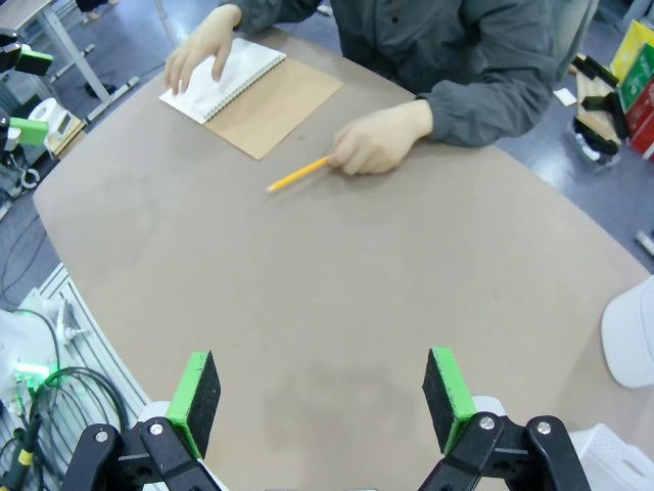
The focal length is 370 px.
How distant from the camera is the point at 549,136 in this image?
1.589 metres

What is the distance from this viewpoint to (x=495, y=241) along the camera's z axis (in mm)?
455

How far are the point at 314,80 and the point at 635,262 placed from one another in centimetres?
60.2

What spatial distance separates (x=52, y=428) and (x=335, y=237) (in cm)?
65.0

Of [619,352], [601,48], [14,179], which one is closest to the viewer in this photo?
[619,352]

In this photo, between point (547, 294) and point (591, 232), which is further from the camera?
point (591, 232)

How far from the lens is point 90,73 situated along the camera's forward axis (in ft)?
5.126

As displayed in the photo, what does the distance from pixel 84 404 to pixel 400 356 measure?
568mm

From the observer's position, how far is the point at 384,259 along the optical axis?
0.458 metres

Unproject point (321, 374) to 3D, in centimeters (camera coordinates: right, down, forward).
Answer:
(-0.6, 13.5, 40.9)

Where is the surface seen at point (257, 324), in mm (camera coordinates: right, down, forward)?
(-84, 82, 437)

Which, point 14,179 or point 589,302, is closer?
point 589,302

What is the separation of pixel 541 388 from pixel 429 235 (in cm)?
24.1

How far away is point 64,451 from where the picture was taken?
1.656 ft

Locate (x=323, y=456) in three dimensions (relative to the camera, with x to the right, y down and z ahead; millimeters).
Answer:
(-4, 223, 373)

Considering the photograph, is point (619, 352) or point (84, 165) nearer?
point (619, 352)

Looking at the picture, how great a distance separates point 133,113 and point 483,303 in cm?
67.5

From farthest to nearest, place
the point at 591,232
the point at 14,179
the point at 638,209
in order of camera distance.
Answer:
the point at 14,179, the point at 638,209, the point at 591,232

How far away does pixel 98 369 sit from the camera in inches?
22.60

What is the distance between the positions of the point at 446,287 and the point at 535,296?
124 millimetres

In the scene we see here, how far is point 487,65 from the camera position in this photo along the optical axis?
0.483 meters

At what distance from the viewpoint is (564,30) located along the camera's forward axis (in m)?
1.409

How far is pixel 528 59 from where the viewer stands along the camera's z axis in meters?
0.434
